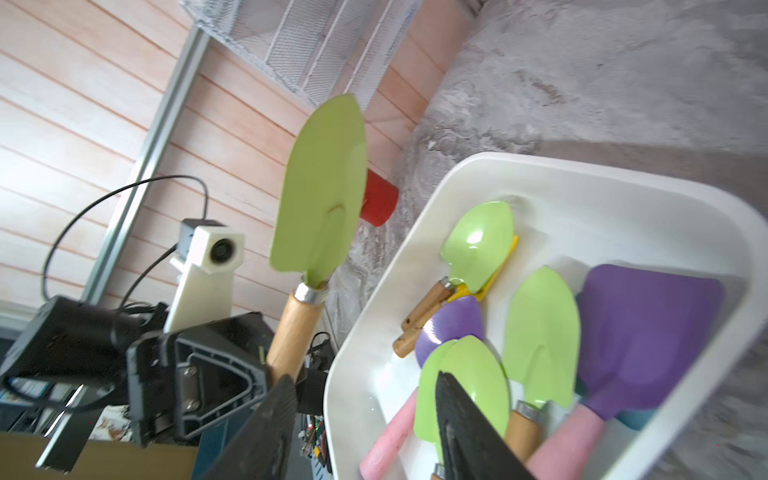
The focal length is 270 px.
Only counting the approach direction, the pink handle at (x=377, y=461) is forward of the fingertip plane by 9.3 cm.
Measured sideways from the fingers, the position of the pink handle at (x=377, y=461) is 0.8 cm right.
In the wrist view, the vertical jog that puts the tool tip in line with the pink handle at (x=377, y=461) is 23.8 cm down.
